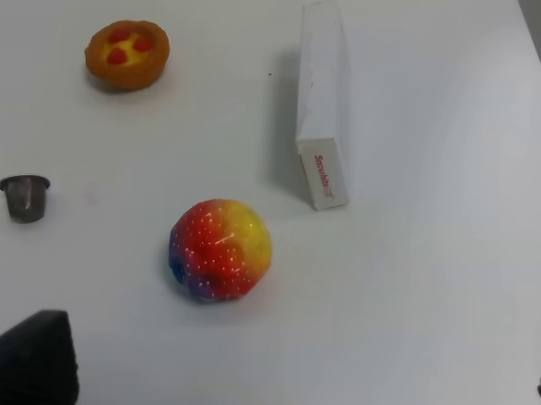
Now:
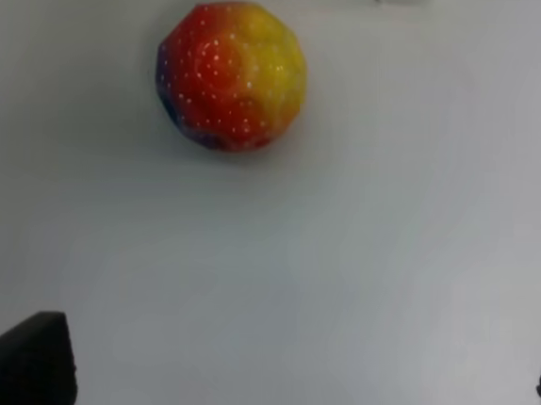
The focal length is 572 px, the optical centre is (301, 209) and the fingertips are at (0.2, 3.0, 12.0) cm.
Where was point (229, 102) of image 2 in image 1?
[220, 248]
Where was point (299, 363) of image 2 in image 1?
out of view
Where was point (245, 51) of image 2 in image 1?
[229, 216]
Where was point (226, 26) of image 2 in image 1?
[216, 206]
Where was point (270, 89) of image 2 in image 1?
[246, 238]
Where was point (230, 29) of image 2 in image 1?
[218, 207]
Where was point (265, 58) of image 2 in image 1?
[242, 220]
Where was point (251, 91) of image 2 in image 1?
[233, 239]
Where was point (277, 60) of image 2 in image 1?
[250, 223]
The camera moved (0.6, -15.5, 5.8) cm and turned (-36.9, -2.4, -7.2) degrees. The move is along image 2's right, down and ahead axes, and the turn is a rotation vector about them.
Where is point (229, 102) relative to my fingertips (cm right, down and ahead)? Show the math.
In image 1: (220, 248)
Lens distortion: small
With the camera's turn undone = (220, 248) rotated by (36.9, 2.4, 7.2) degrees = (254, -173)
Disparity in y = -173 - 102 = -275 px
Pixels from centre = -173 - 209 = -382 px
Depth = (focal length · move down - pixels from centre · move ahead) / disparity = (572 · (-15.5) - (-382) · 5.8) / (-275) = (-8866 - (-2215.6)) / (-275) = -6650.4 / (-275) = 24.2 cm
Right of the camera = (x - centre x) · depth / focal length = (229 - 301) · 24.2 / 572 = -3.0 cm
Down from the camera = (y - centre y) · depth / focal length = (102 - 209) · 24.2 / 572 = -4.5 cm
From the fingertips = (right, down, depth) - fingertips = (-3.0, -4.5, 24.2) - (0.2, 3.0, 12.0) = (-3.2, -7.5, 12.2) cm
Would closing now pinch that exact spot? no
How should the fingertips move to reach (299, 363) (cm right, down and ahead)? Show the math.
In image 1: out of view, so can't triangulate
Depth ≈ 28.9 cm
Right of the camera = (x - centre x) · depth / focal length = (299 - 301) · 28.9 / 572 = -0.1 cm
Down from the camera = (y - centre y) · depth / focal length = (363 - 209) · 28.9 / 572 = 7.8 cm
From the fingertips = (right, down, depth) - fingertips = (-0.1, 7.8, 28.9) - (0.2, 3.0, 12.0) = (-0.3, 4.8, 16.9) cm
Would closing now pinch that exact spot? no
